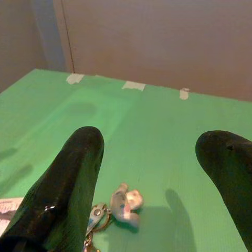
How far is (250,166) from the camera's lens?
6.6 cm

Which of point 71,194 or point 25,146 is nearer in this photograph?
point 71,194

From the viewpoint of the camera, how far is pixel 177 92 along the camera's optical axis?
44.7cm

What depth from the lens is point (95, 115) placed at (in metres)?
0.378

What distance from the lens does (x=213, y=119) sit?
1.239ft

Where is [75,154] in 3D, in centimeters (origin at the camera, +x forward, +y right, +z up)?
(7.4, -1.7, -1.0)

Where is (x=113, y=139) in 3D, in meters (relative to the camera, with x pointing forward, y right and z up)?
(0.332, -0.020, -0.020)

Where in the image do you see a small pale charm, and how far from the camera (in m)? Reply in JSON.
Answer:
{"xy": [125, 202], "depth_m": 0.224}

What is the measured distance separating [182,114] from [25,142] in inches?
10.42

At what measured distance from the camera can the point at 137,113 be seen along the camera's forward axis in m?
0.385

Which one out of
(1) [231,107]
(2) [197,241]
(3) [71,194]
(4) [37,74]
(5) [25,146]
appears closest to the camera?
(3) [71,194]

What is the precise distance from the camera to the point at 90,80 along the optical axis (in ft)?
1.571

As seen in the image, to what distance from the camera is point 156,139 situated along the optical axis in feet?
1.095

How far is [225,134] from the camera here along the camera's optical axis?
8.6 centimetres

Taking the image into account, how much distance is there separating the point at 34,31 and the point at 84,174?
37.36 inches

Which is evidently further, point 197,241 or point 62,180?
point 197,241

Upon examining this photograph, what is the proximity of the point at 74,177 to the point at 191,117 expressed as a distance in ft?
1.130

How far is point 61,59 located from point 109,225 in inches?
33.51
